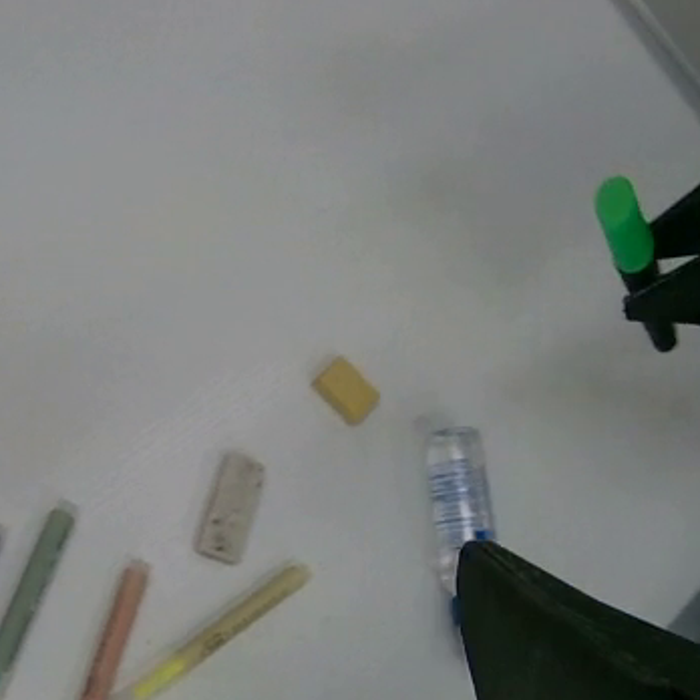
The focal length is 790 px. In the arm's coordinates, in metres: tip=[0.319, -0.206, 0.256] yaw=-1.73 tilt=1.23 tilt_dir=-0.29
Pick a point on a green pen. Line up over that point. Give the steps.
Green pen: pixel (3, 652)
Spot straight below the gripper: (59, 653)
Offset right in the picture ~ -0.026 m
Offset up in the picture ~ -0.001 m
Picture right, in the arm's axes = (cos(yaw), sin(yaw)) = (cos(-1.73), sin(-1.73)) = (-0.159, -0.987)
Picture up, in the arm's axes = (-sin(yaw), cos(yaw)) = (0.987, -0.159)
Move = offset right * picture right + offset up * picture up = -0.026 * (-0.159, -0.987) + (-0.001) * (0.987, -0.159) = (0.003, 0.026) m
Target = tip + move = (0.319, -0.206) + (0.003, 0.026) = (0.322, -0.180) m
Distance to move = sqrt(0.003**2 + 0.026**2) = 0.026 m
Lined up before the move (within 0.02 m)? 0.026 >= 0.02, so no
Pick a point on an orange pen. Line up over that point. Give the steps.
Orange pen: pixel (133, 582)
Spot straight below the gripper: (59, 653)
Offset right in the picture ~ 0.031 m
Offset up in the picture ~ 0.033 m
Picture right, in the arm's axes = (cos(yaw), sin(yaw)) = (cos(-1.73), sin(-1.73)) = (-0.159, -0.987)
Picture up, in the arm's axes = (-sin(yaw), cos(yaw)) = (0.987, -0.159)
Move = offset right * picture right + offset up * picture up = 0.031 * (-0.159, -0.987) + 0.033 * (0.987, -0.159) = (0.028, -0.036) m
Target = tip + move = (0.319, -0.206) + (0.028, -0.036) = (0.347, -0.242) m
Distance to move = sqrt(0.028**2 + (-0.036)**2) = 0.046 m
Lined up before the move (within 0.02 m)? 0.046 >= 0.02, so no
